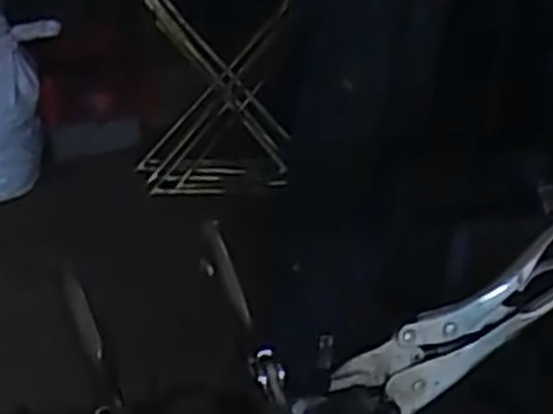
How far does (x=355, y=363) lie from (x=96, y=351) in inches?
5.35

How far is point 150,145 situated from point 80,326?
86.62 inches

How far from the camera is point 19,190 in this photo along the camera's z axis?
2.482m

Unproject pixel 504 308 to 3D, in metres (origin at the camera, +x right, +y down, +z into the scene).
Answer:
(0.125, 0.056, 0.500)

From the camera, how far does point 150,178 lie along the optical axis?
2648mm

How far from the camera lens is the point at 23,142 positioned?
236.8cm

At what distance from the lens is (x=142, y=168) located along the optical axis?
8.648ft

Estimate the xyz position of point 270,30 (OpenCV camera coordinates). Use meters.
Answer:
(-0.019, -0.492, 2.518)

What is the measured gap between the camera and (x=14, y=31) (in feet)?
7.693

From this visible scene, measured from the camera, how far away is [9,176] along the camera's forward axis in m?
2.474

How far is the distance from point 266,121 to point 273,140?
0.061m

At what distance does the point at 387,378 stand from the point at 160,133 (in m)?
2.241

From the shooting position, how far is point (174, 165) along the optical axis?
2.676 meters

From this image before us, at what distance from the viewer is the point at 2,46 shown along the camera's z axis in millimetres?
2292

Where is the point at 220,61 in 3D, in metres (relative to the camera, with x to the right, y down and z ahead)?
(-0.163, -0.423, 2.618)

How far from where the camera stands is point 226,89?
104.12 inches
